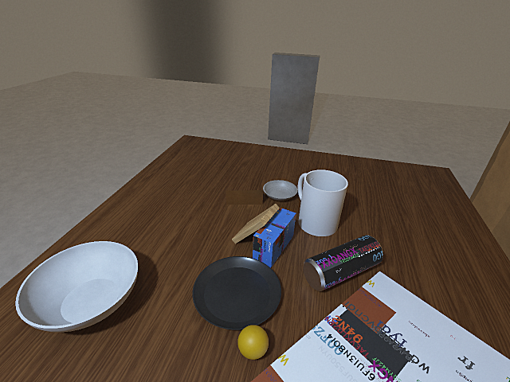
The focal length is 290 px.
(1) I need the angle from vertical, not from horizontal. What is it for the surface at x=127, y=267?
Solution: ~37 deg
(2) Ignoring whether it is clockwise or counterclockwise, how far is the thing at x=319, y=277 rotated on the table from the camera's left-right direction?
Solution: ~28 deg
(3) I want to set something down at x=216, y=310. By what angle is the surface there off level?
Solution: ~1 deg
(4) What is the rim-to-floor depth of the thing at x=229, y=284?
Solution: ~0.010 m
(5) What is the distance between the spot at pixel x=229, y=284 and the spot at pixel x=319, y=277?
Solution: ~0.145 m
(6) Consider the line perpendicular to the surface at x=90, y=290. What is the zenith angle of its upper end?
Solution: ~0 deg
